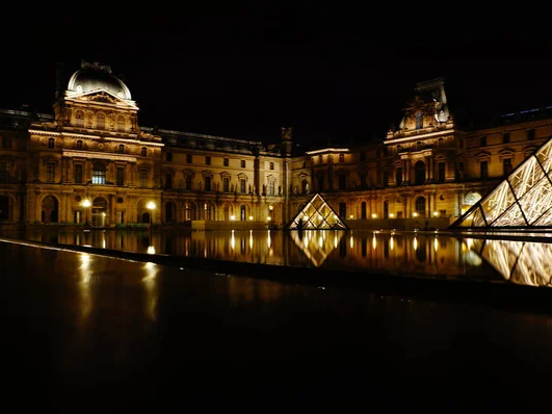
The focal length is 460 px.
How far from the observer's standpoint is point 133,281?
705 centimetres

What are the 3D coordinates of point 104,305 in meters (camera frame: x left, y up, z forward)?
(1.91, -1.09, 5.06)

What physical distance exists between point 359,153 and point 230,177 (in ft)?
58.0

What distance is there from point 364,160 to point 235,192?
17.6 metres

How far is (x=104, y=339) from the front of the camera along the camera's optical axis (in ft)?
12.1

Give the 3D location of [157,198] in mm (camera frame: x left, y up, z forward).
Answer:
(13960, 1040, 53672)

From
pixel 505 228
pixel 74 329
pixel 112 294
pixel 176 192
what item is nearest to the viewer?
pixel 74 329

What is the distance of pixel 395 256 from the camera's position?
11379 mm

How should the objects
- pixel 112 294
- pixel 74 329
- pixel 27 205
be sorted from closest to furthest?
pixel 74 329, pixel 112 294, pixel 27 205

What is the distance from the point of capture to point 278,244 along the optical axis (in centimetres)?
1667

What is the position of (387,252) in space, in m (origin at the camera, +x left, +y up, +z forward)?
(-3.17, -1.29, 12.99)

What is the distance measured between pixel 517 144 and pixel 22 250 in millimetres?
44317

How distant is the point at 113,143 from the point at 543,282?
4993 cm

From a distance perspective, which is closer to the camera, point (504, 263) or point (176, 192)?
point (504, 263)

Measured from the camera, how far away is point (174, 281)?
23.2 feet

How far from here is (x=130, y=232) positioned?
118 feet

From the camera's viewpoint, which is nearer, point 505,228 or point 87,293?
point 87,293

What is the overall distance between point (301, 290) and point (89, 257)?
7244 millimetres

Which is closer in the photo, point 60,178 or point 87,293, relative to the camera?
point 87,293

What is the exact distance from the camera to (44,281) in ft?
22.9

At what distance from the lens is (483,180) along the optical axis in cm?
4498

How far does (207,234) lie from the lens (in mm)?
30536

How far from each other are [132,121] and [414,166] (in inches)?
1274
